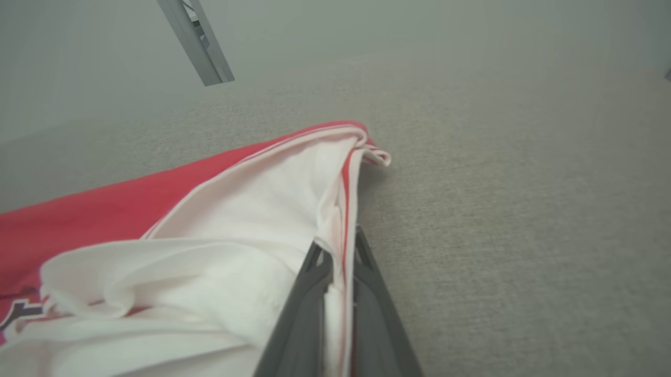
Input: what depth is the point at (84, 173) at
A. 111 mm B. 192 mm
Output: B.
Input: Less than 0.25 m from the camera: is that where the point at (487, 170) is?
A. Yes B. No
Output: A.
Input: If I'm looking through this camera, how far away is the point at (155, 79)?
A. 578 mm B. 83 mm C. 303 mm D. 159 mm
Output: A.
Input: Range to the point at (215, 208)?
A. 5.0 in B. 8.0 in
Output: A.
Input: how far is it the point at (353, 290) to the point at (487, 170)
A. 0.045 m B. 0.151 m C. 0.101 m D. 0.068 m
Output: C.
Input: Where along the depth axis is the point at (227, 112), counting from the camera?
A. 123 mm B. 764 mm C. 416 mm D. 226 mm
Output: D.
